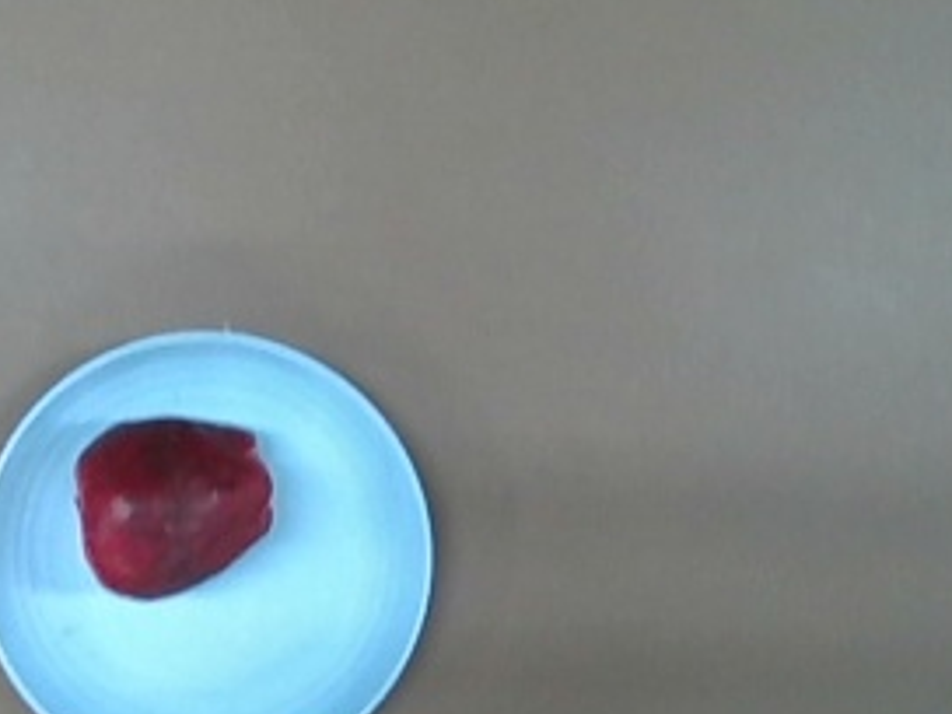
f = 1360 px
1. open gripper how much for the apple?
Somewhere near 77mm.
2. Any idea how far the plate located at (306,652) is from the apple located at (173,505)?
My estimate is 117mm.
